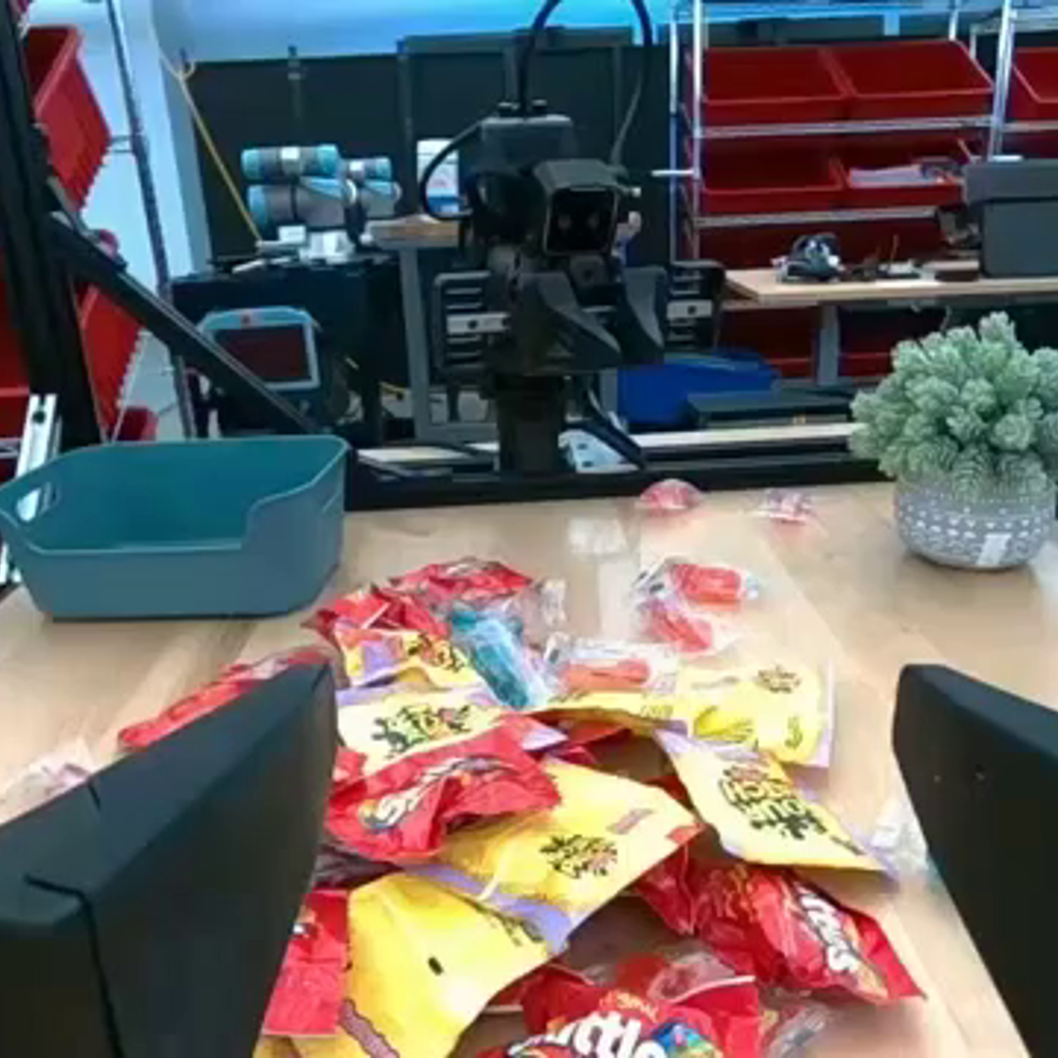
- I'm wondering whether the teal bin at (207, 515) is less wide than 4 inches. (yes/no)
- No
- The red packet at (468, 780) or the teal bin at (207, 515), which one's closer?
- The red packet
- Tell me the distance from the viewpoint to the yellow packet at (442, 950). I need it in inches.
- Approx. 11.4 inches
